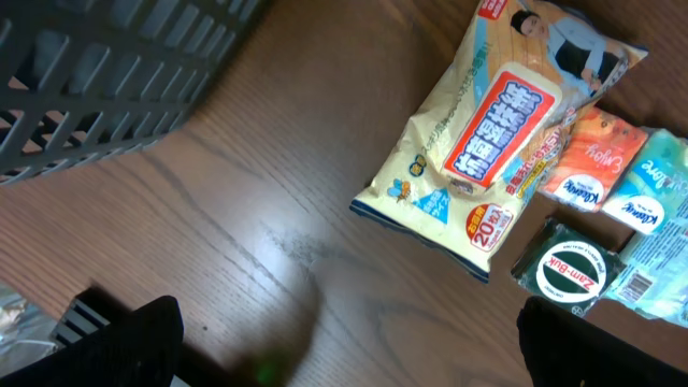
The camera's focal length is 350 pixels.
The camera is separated from the yellow snack bag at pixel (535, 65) by 24 cm.
The Euclidean distance from the gripper fingertips to the green packet is 27 cm.
Along the tool axis, the grey basket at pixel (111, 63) sits beyond the tool tip by 11 cm.
Relative to the end effector, the grey basket falls on the left.
